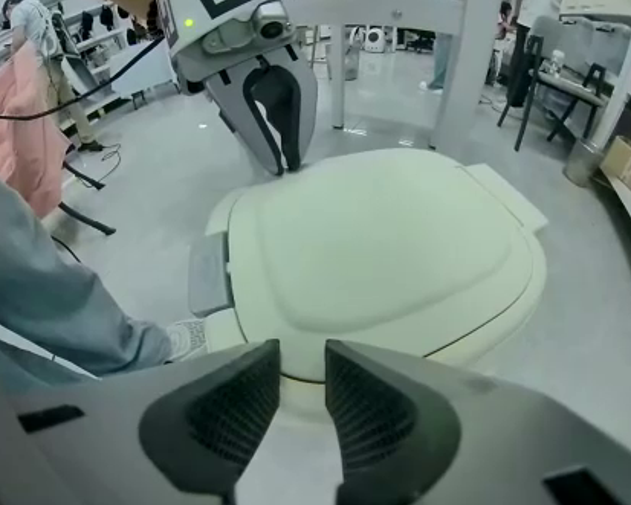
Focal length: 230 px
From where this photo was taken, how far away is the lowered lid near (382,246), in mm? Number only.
140
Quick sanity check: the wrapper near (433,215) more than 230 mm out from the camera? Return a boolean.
Not visible
